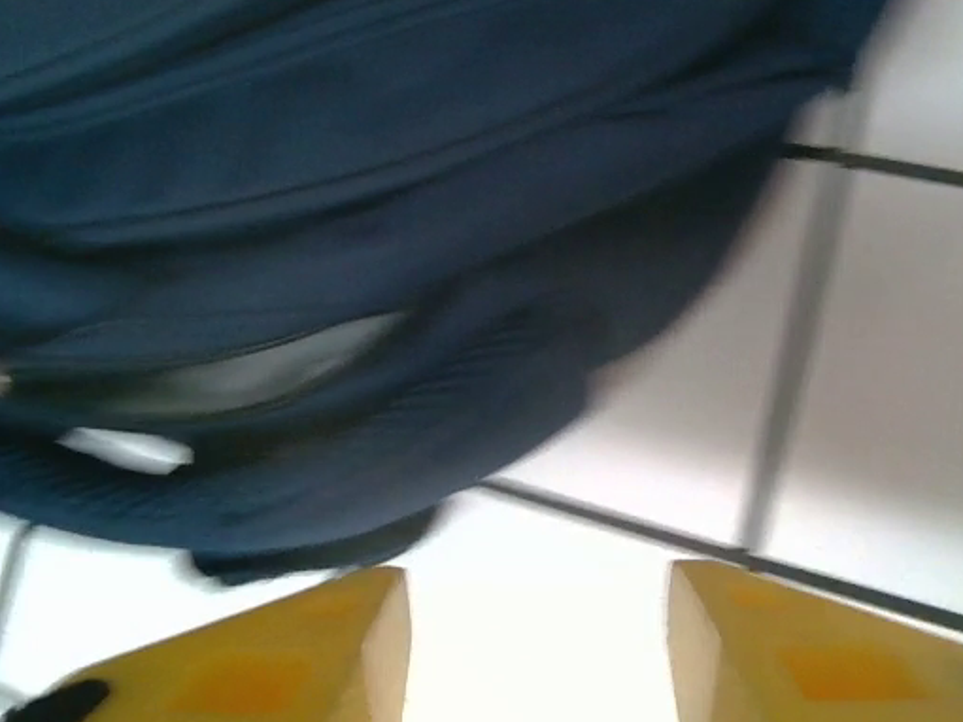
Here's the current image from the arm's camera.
<question>camera to the bag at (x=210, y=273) distance pls
(in metres) Answer in JSON.</question>
<answer>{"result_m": 0.176}</answer>
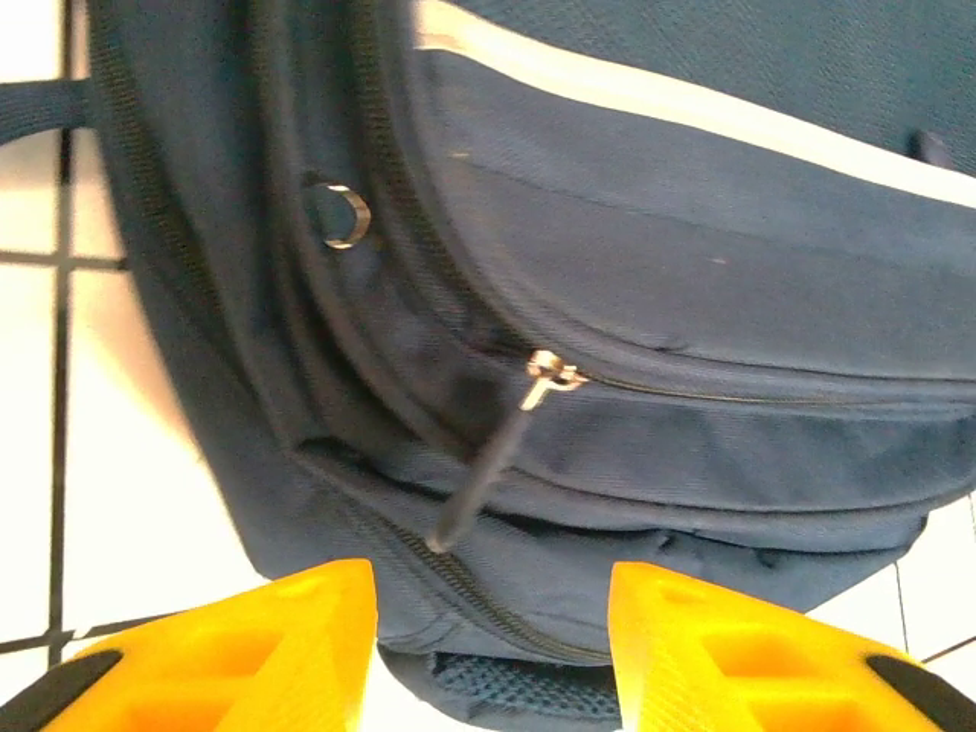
<question>camera to the strap distance pls
(in metres) Answer in JSON.</question>
<answer>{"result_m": 0.159}</answer>
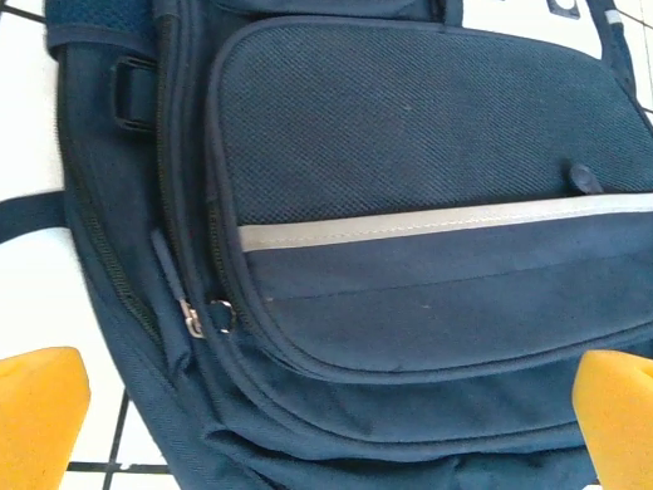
<question>camera to the bag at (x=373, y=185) distance pls
(in metres) Answer in JSON.</question>
<answer>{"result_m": 0.205}</answer>
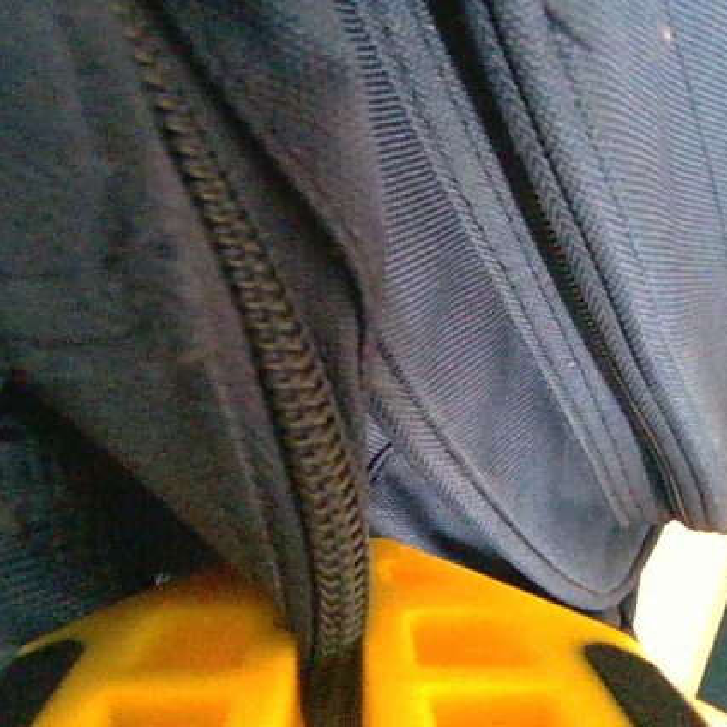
<question>camera to the bag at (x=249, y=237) distance pls
(in metres) Answer in JSON.</question>
<answer>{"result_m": 0.062}</answer>
